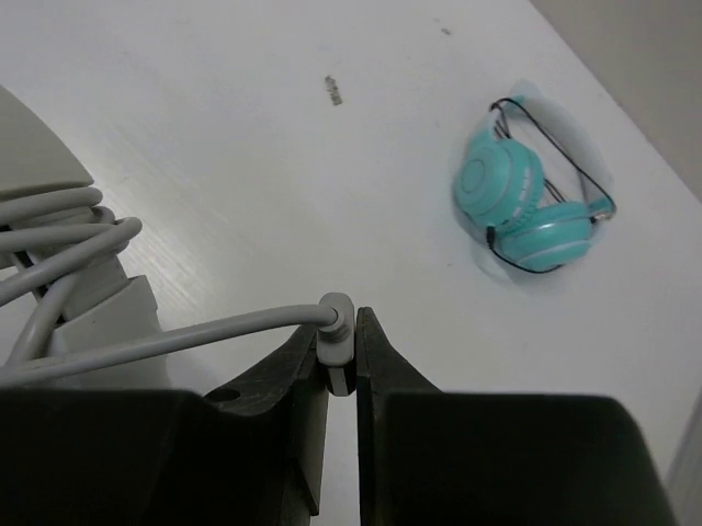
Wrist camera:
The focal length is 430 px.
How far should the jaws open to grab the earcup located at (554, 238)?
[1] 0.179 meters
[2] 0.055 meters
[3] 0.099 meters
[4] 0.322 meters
2
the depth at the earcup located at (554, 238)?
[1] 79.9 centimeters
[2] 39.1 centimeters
2
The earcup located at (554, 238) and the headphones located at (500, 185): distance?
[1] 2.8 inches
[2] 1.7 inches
1
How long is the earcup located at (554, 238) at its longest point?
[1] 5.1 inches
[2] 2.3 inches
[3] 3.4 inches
3
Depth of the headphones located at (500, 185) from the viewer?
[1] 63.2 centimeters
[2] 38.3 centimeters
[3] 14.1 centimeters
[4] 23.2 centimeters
2
